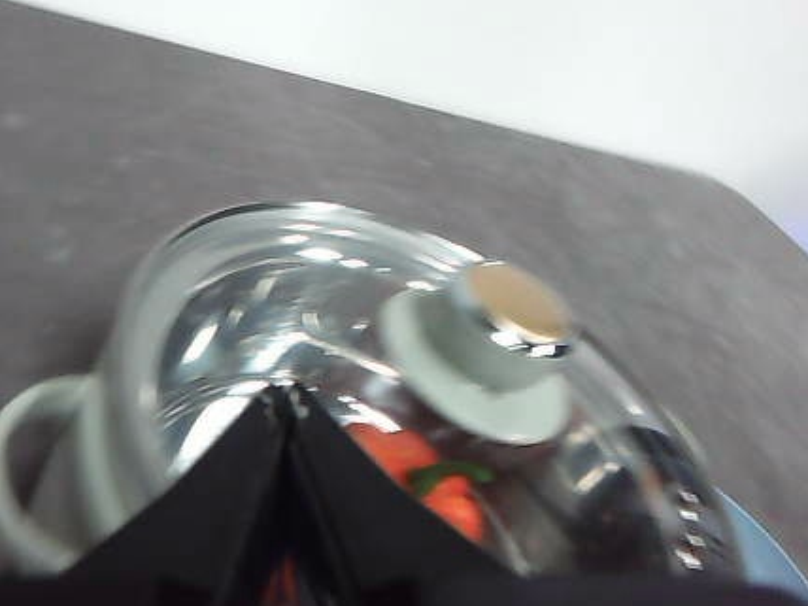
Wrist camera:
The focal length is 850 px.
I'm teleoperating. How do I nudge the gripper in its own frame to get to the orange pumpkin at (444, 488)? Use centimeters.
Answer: Right 6.0 centimeters; down 12.9 centimeters; forward 15.4 centimeters
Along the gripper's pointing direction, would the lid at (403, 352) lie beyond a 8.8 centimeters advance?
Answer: Yes
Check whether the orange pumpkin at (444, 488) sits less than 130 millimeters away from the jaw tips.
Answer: No
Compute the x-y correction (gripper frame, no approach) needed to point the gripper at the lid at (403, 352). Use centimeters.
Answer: Right 3.9 centimeters; down 6.3 centimeters
